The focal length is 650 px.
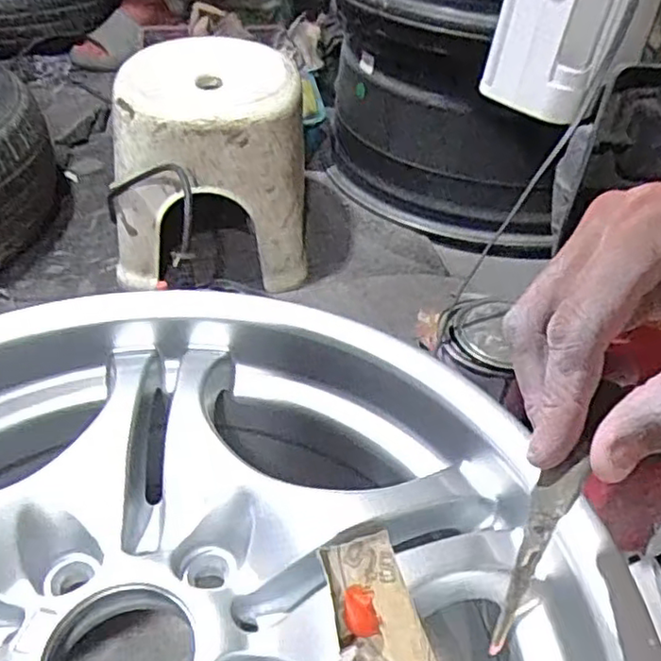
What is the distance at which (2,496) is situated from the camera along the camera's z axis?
0.338 metres

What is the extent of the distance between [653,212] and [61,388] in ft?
1.214

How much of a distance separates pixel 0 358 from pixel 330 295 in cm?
47.3

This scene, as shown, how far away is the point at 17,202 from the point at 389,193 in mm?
495

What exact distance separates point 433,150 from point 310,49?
14.43 inches

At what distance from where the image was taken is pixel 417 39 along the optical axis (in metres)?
0.799

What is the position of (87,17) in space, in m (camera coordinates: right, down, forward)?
(-0.476, -0.613, 1.281)

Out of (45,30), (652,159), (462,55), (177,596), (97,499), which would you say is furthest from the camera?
(45,30)

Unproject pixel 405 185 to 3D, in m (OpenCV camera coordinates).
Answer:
(0.108, -0.208, 0.940)

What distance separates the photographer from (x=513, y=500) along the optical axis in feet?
1.209

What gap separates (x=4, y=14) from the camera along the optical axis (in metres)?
1.227

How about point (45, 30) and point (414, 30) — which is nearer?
point (414, 30)

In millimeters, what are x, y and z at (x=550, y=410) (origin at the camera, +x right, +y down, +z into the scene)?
(76, 28, 226)

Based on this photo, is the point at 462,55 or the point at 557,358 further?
the point at 462,55

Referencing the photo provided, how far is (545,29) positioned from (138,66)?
1.686ft

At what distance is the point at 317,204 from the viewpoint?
38.69 inches

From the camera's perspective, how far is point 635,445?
21.5cm

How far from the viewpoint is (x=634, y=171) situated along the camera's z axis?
57.1 cm

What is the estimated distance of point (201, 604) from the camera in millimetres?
319

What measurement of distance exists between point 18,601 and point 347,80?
31.85 inches

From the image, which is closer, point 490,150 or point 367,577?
point 367,577

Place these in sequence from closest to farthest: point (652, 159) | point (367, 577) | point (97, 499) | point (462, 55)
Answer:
1. point (367, 577)
2. point (97, 499)
3. point (652, 159)
4. point (462, 55)

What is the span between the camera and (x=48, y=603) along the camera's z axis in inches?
12.41
